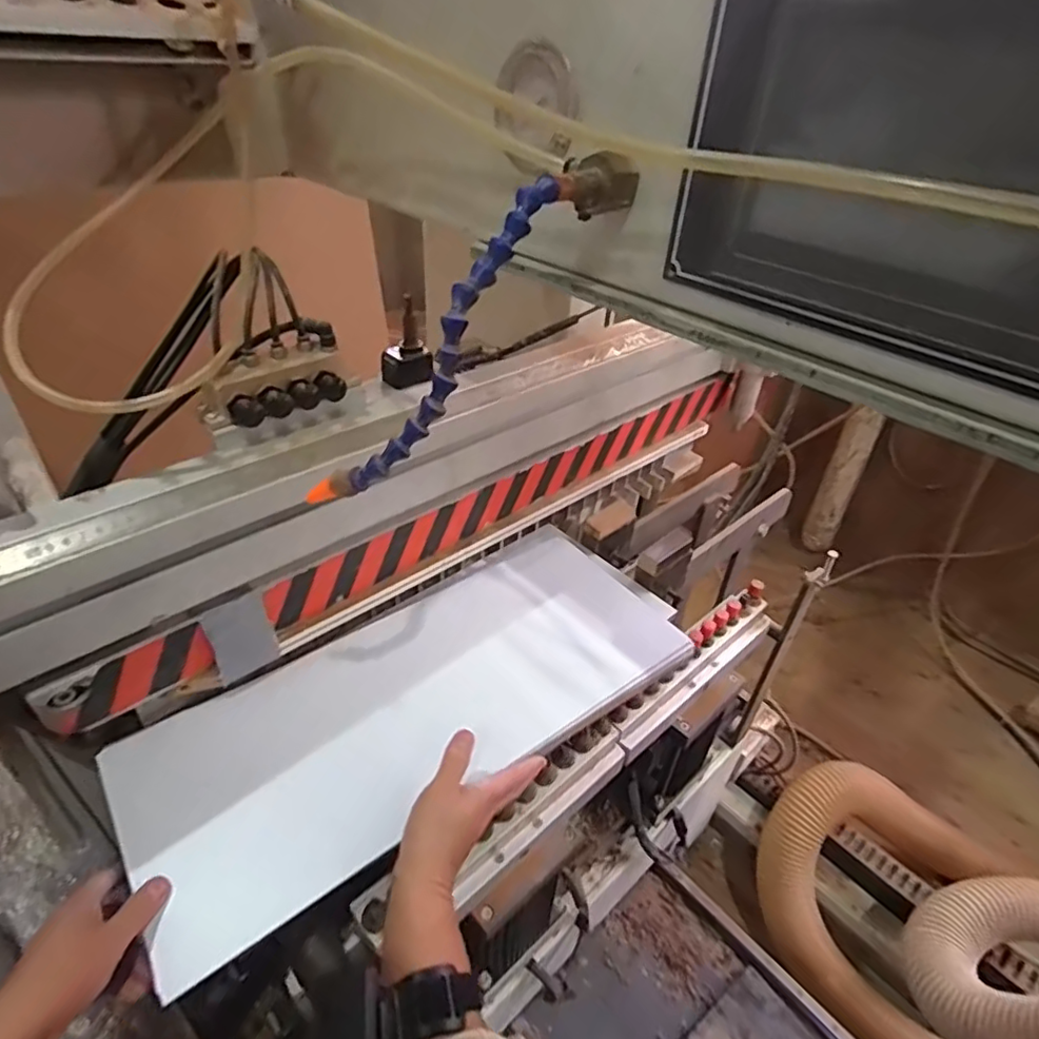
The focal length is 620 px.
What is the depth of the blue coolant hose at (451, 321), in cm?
36.5
